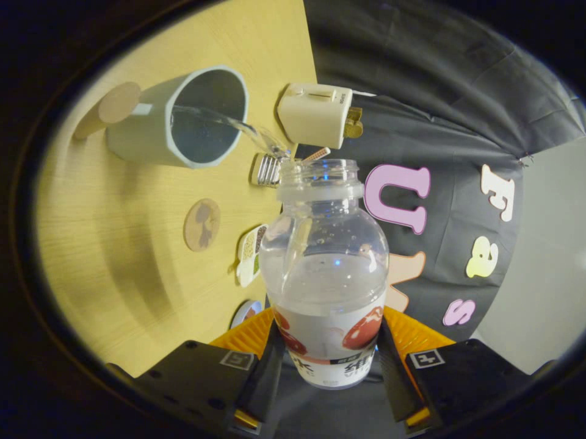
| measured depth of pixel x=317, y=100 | 36.5 centimetres. |
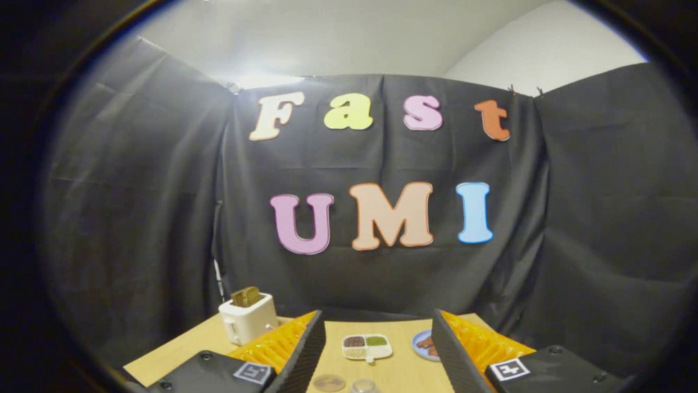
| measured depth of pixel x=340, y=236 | 97.9 centimetres. |
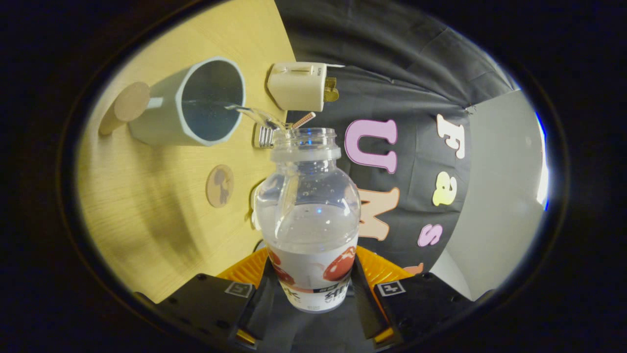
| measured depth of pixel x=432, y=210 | 86.9 centimetres. |
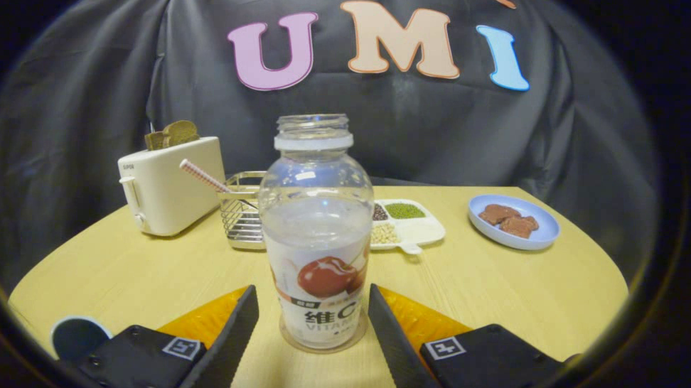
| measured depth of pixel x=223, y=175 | 48.1 centimetres. |
